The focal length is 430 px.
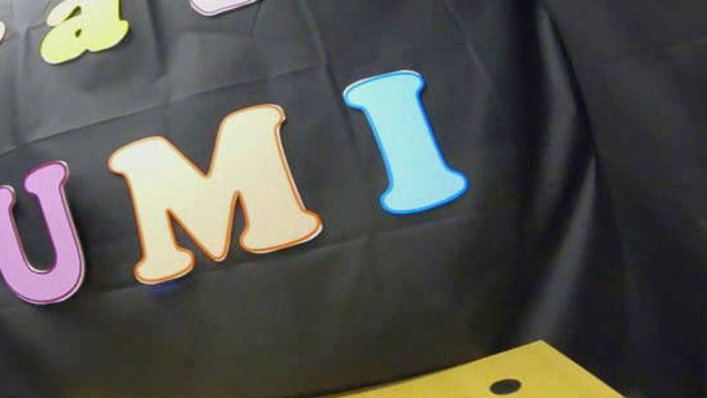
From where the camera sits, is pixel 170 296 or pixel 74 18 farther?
pixel 74 18

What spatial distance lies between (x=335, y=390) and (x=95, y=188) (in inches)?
29.52

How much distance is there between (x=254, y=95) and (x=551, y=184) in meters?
0.682

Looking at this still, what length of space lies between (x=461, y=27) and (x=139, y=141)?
0.828m

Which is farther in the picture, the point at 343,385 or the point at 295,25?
the point at 295,25

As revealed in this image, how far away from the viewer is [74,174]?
842mm

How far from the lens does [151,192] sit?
2.746 ft

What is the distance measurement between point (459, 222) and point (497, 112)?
29.1 centimetres

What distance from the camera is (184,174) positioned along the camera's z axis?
2.781 ft

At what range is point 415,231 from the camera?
2.721 feet

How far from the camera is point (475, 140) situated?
86.4 centimetres

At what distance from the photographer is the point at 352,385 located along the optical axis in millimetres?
802

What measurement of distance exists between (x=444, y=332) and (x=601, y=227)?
442 millimetres

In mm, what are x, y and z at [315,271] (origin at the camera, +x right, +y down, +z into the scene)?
(-72, 162, 817)

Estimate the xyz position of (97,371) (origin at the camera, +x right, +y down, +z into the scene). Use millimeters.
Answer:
(-582, 452, 769)

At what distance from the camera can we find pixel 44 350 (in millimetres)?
762

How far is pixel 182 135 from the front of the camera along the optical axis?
0.876 meters

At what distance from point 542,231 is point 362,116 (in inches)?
18.47

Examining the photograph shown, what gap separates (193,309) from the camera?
79.7 cm

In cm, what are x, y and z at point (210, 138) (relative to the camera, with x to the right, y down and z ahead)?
(-30.4, -15.7, 87.5)
